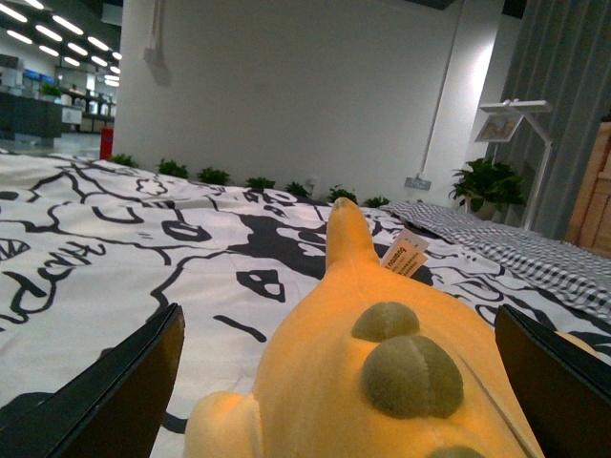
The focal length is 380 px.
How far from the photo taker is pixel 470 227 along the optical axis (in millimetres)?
1147

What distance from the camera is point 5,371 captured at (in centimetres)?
23.9

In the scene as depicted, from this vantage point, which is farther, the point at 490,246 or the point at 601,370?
the point at 490,246

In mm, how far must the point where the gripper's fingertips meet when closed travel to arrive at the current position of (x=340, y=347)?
25

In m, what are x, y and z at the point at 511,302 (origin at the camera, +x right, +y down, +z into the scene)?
(0.314, 0.108, 0.575)

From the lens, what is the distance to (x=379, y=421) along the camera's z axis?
0.291ft

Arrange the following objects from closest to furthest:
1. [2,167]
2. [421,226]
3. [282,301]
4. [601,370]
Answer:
[601,370] < [282,301] < [2,167] < [421,226]

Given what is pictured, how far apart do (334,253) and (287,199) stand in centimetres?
96.0

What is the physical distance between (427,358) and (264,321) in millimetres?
288

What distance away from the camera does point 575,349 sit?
83 mm

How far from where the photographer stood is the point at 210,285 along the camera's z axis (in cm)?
41.9

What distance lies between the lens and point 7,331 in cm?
27.9

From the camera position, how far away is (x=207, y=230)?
669 millimetres

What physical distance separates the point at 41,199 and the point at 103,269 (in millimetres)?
327

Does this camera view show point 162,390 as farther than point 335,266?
No

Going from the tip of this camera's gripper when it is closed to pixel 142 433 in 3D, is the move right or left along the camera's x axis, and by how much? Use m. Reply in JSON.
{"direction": "left", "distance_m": 0.043}

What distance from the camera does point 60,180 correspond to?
72.8 centimetres

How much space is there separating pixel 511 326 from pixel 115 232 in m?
0.582

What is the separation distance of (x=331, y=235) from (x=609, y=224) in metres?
1.765

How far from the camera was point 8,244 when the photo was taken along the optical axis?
436 mm

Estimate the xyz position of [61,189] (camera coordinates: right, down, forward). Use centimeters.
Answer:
(-45.5, -8.1, 70.2)

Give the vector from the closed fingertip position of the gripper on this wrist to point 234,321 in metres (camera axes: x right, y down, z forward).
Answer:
(-0.074, 0.060, 0.253)

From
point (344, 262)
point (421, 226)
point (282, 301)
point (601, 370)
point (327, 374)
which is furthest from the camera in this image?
point (421, 226)

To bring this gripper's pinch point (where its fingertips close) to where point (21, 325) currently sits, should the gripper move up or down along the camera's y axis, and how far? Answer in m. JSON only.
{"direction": "down", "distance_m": 0.050}

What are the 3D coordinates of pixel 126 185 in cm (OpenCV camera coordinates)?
(-39.1, -10.3, 82.6)

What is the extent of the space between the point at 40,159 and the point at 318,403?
895mm

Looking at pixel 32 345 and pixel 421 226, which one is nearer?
pixel 32 345
